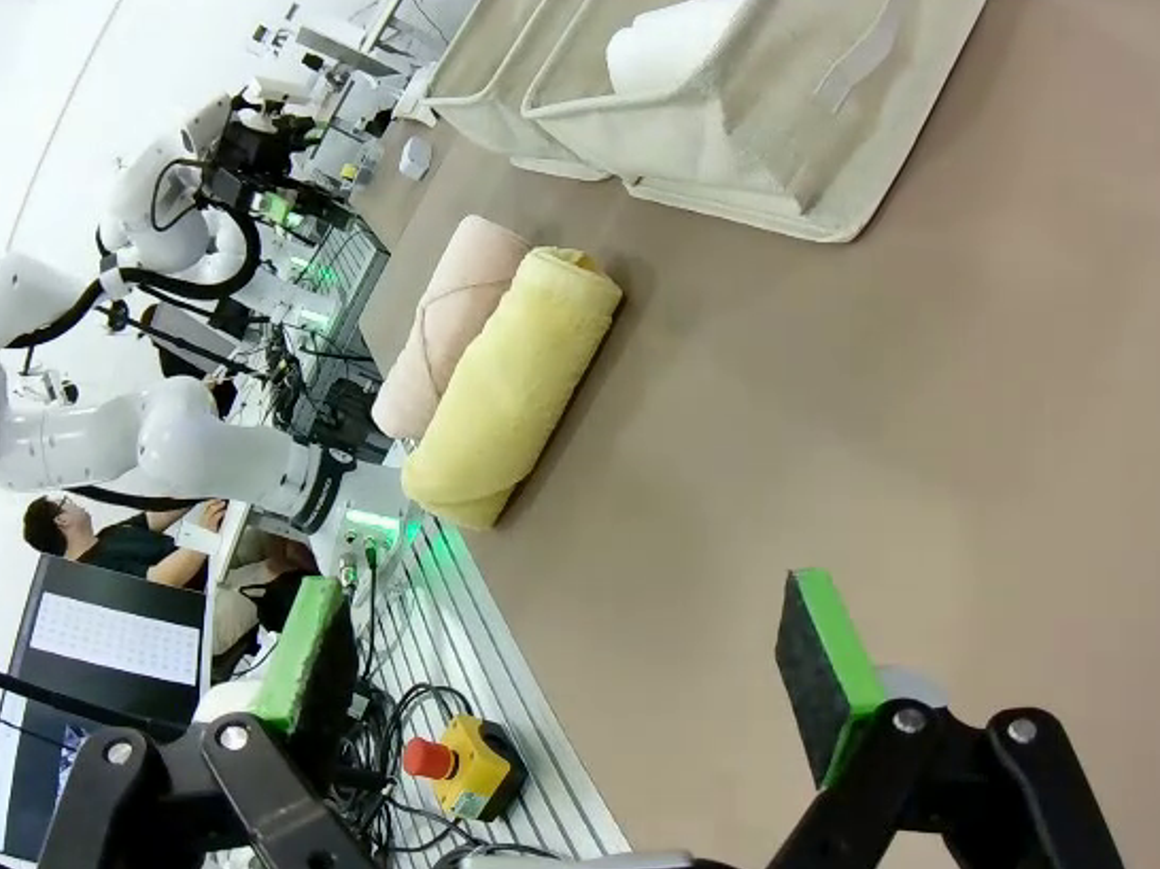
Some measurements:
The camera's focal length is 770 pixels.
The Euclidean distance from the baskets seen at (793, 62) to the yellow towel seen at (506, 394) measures 30.0 cm.
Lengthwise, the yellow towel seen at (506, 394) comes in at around 22.7 cm.
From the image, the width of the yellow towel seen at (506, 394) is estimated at 8.7 cm.
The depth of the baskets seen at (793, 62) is 34.2 cm.
